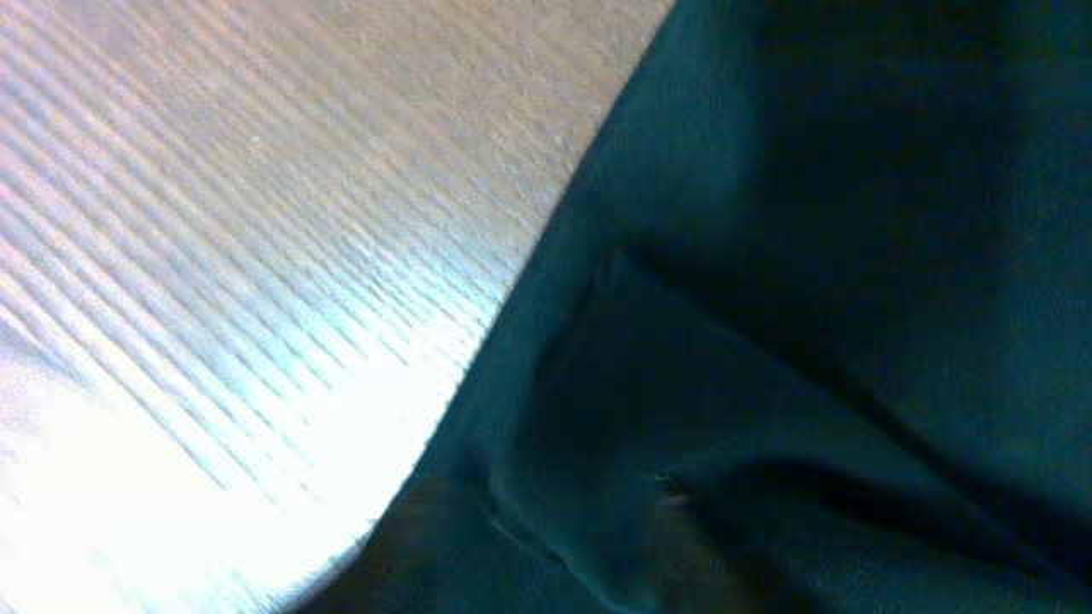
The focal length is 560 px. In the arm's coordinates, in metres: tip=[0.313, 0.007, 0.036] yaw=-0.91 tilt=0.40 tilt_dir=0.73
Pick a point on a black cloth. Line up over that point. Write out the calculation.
Black cloth: at (790, 333)
Spot straight below the gripper: (552, 421)
Error right in the image: about 0.062 m
Error up in the image: about 0.026 m
Image right, in the arm's axes = (cos(yaw), sin(yaw)) = (cos(-0.91), sin(-0.91)) = (0.614, -0.790)
Image up, in the arm's axes = (-sin(yaw), cos(yaw)) = (0.790, 0.614)
Move = error right * image right + error up * image up = 0.062 * (0.614, -0.790) + 0.026 * (0.790, 0.614) = (0.059, -0.033) m
Goal = tip + move = (0.313, 0.007) + (0.059, -0.033) = (0.372, -0.026) m
Distance to move = sqrt(0.059^2 + (-0.033)^2) = 0.068 m
Lined up already (within 0.02 m)? 0.068 >= 0.02, so no
